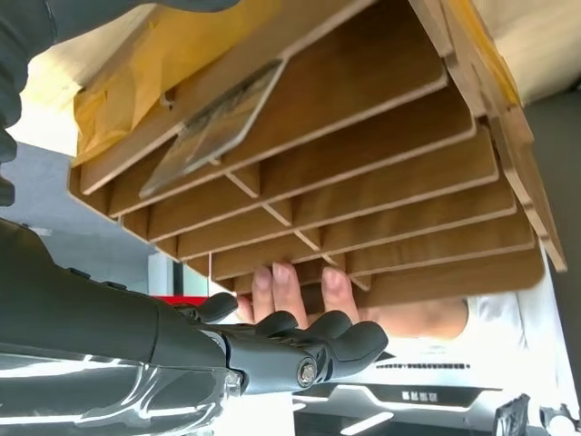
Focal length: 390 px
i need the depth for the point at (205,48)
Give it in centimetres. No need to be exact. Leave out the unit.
15
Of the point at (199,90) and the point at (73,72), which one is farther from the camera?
point at (73,72)
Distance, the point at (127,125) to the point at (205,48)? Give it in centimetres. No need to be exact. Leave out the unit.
6
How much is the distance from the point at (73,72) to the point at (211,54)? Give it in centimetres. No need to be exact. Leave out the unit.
12
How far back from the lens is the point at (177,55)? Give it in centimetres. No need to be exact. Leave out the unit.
16
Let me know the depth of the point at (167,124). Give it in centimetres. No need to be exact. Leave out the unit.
16
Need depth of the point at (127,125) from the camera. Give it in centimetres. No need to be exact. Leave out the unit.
19
